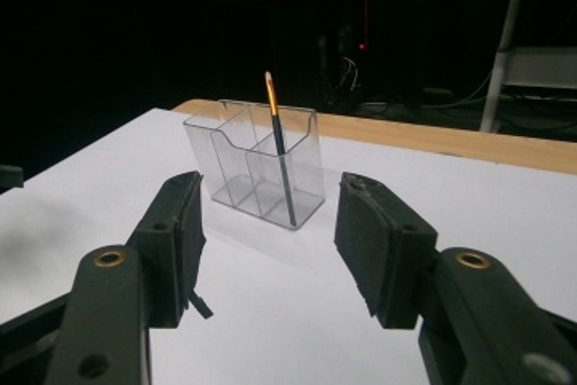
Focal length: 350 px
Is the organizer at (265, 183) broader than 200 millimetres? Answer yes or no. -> no
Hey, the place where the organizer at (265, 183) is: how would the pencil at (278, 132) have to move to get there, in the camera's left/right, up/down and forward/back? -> left 13 millimetres, then down 49 millimetres, then back 9 millimetres
